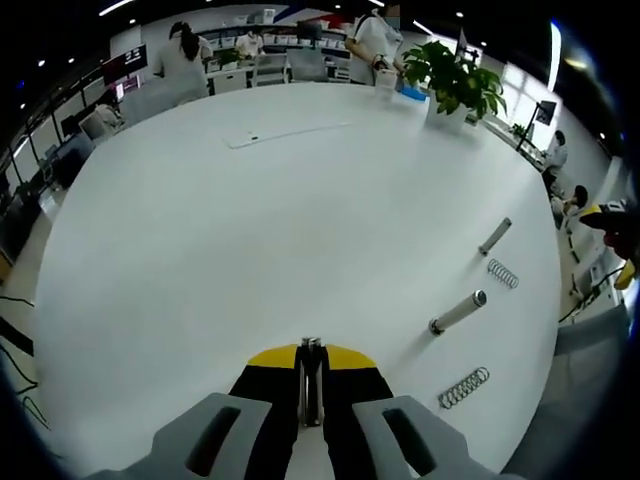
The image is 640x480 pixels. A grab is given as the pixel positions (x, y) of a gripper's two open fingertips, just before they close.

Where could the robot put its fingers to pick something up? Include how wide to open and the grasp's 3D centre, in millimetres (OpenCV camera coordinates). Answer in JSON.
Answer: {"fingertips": [[446, 296], [465, 333]], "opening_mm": 35, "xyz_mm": [108, 50, 130]}

